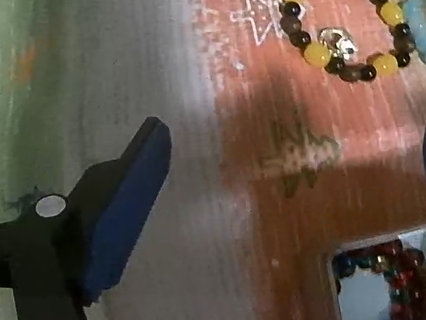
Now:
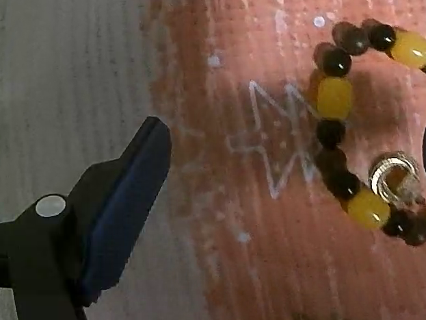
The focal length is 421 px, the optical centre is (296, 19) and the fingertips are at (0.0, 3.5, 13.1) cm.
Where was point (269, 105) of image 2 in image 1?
out of view
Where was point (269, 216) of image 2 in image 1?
[255, 55]
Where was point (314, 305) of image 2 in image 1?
[286, 118]
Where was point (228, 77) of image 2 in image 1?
out of view
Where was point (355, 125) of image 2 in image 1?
[306, 7]
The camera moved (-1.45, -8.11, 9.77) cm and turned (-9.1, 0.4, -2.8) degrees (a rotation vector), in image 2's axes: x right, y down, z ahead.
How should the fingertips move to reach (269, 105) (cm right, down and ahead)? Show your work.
In image 1: out of view, so can't triangulate
Depth ~ 13.8 cm
Right of the camera = (x - centre x) * depth / focal length = (269 - 296) * 13.8 / 421 = -0.9 cm
Down from the camera = (y - centre y) * depth / focal length = (105 - 19) * 13.8 / 421 = 2.8 cm
Offset = (right, down, depth) - fingertips = (-0.9, 2.8, 13.8) - (0.0, 3.5, 13.1) = (-0.9, -0.7, 0.7) cm
Between the fingers? maybe
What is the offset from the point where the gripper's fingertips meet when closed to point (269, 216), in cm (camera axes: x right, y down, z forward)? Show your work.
In image 1: (255, 55)
Lens distortion: large, but it has little effect on this depth
Without the rotation = (255, 55) rotated by (9.1, -0.4, 2.8) degrees = (252, -14)
Parallax in y = -14 - 216 = -230 px
Pixels from centre = -14 - 19 = -33 px
Depth = (focal length * move down - pixels from centre * move ahead) / parallax = (421 * (-8.11) - (-33) * 9.77) / (-230) = (-3414.31 - (-322.41)) / (-230) = -3091.9 / (-230) = 13.4 cm
Right of the camera ~ -0.9 cm
Down from the camera ~ 6.8 cm
Offset = (right, down, depth) - fingertips = (-0.9, 6.8, 13.4) - (0.0, 3.5, 13.1) = (-0.9, 3.3, 0.3) cm
Between the fingers? no
